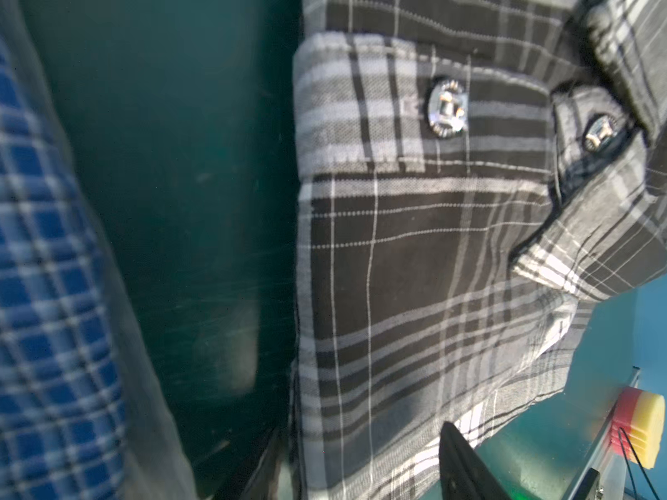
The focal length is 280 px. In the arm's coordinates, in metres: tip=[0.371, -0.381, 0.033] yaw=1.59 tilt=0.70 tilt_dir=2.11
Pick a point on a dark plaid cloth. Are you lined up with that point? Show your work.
Dark plaid cloth: at (469, 238)
Going straight down, the gripper lands at: (362, 411)
Error right in the picture ≈ 0.038 m
Error up in the picture ≈ 0.053 m
Picture right, in the arm's axes = (cos(yaw), sin(yaw)) = (cos(1.59), sin(1.59)) = (-0.019, 1.000)
Picture up, in the arm's axes = (-sin(yaw), cos(yaw)) = (-1.000, -0.019)
Move = error right · picture right + error up · picture up = 0.038 · (-0.019, 1.000) + 0.053 · (-1.000, -0.019) = (-0.054, 0.037) m
New position = tip + move = (0.371, -0.381) + (-0.054, 0.037) = (0.317, -0.344) m
Distance to move = √((-0.054)² + 0.037²) = 0.065 m
Lined up (within 0.02 m)? 0.065 ≥ 0.02, so no
